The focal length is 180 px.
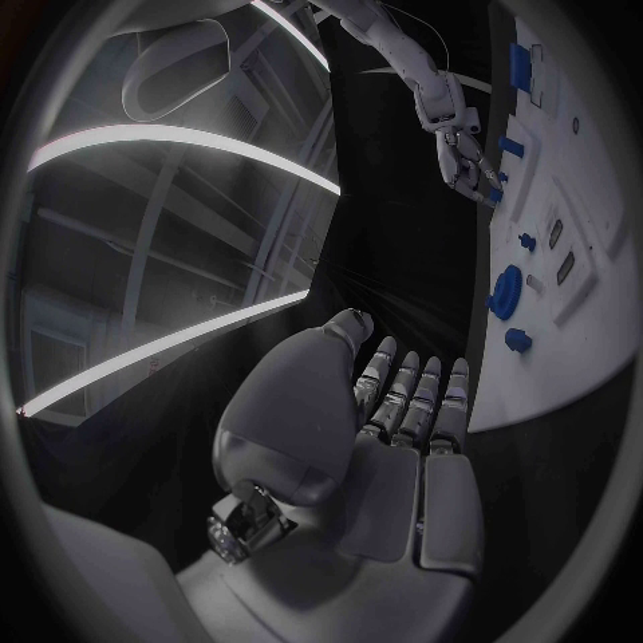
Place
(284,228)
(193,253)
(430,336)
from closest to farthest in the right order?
(430,336), (193,253), (284,228)

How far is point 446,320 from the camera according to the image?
107.3 centimetres

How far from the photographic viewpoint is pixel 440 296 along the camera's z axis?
1124 mm

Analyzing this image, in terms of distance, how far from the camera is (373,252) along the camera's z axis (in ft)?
4.623

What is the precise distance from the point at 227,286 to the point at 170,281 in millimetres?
693

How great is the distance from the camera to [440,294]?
112.6 centimetres

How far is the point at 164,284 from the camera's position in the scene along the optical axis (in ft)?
4.873

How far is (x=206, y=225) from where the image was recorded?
1.672m

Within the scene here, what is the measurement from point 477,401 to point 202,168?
2.463m

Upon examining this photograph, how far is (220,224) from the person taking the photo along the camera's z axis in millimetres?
1781

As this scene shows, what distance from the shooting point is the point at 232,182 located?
5.899 feet

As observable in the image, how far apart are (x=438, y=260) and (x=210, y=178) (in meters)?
2.350

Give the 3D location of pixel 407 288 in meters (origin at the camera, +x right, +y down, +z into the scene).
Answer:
(0.595, -0.196, 1.241)

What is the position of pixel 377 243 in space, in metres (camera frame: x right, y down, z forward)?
(0.420, -0.516, 1.408)

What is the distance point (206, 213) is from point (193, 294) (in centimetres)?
73.8

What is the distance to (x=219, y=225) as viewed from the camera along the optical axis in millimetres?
1774

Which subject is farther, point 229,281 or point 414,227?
point 229,281

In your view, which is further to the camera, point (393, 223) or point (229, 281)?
point (229, 281)

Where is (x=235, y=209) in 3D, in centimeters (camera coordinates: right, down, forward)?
(-110.5, -111.1, 194.1)

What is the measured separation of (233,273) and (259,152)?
1214mm

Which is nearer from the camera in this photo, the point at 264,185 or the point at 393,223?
the point at 393,223

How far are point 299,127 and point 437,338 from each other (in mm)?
2721

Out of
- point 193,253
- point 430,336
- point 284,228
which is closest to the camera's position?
point 430,336
